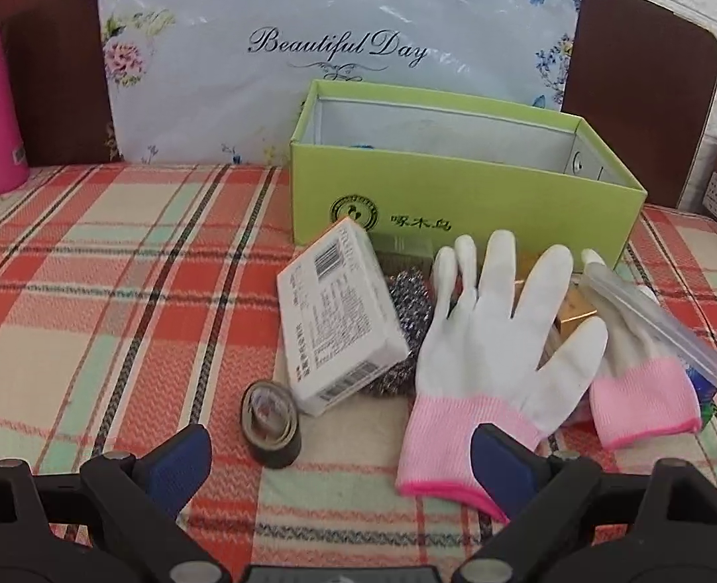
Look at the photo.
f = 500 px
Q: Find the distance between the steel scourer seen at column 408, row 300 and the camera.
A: 285 mm
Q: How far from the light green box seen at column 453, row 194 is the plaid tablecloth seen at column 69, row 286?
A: 292 mm
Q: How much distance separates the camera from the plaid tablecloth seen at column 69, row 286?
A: 322 mm
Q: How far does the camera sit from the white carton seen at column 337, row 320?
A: 267 mm
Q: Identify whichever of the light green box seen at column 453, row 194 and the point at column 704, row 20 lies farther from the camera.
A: the point at column 704, row 20
